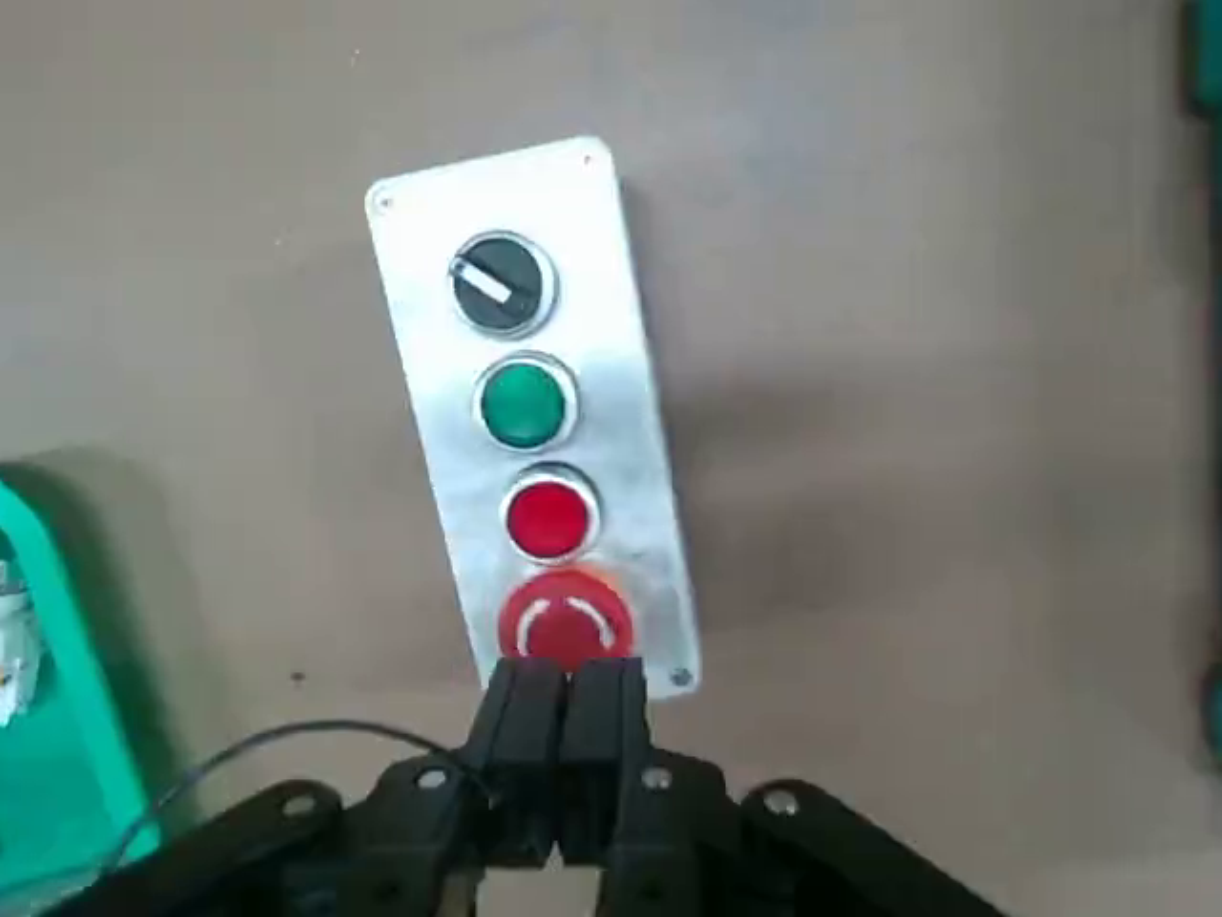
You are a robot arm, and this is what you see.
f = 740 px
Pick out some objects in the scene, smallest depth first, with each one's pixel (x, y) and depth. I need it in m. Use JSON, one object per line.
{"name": "metal control panel", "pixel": [510, 283], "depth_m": 0.195}
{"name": "white plastic part", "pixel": [20, 639], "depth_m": 0.297}
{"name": "green plastic bin", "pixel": [69, 784], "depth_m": 0.332}

